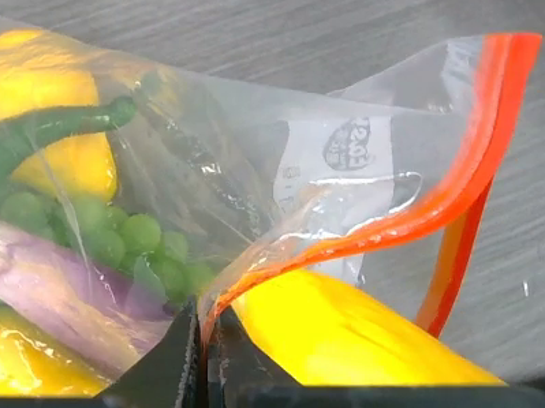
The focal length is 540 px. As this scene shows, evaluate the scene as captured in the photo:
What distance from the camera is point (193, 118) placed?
0.996 ft

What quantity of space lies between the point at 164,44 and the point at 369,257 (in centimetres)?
17.0

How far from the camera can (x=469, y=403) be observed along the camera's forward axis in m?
0.035

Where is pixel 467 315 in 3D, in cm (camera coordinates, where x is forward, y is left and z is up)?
(33.1, -11.7, -6.8)

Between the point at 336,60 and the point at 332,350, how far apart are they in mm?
224

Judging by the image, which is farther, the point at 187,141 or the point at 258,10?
the point at 258,10

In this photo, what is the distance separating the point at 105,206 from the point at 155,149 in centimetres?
4.8

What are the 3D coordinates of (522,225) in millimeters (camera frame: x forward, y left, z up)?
(347, -154, -14)

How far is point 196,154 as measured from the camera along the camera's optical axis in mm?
298

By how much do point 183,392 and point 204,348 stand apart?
2.5cm

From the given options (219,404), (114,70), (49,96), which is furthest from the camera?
(114,70)

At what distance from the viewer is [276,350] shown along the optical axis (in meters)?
0.145

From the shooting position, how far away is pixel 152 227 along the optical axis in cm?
26.9

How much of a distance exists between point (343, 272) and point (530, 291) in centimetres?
12.5

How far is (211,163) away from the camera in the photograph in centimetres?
29.9

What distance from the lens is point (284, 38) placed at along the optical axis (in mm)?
325

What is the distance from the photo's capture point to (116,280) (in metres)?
0.251

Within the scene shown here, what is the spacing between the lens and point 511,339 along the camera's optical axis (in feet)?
1.102

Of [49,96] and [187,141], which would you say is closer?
[49,96]

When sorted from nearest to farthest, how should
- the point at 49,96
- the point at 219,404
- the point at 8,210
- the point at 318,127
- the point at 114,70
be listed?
the point at 219,404, the point at 8,210, the point at 49,96, the point at 114,70, the point at 318,127

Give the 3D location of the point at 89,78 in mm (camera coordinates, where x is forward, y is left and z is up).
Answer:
(289, 100, 68)

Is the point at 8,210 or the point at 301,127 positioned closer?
the point at 8,210

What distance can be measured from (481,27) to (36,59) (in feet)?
0.880
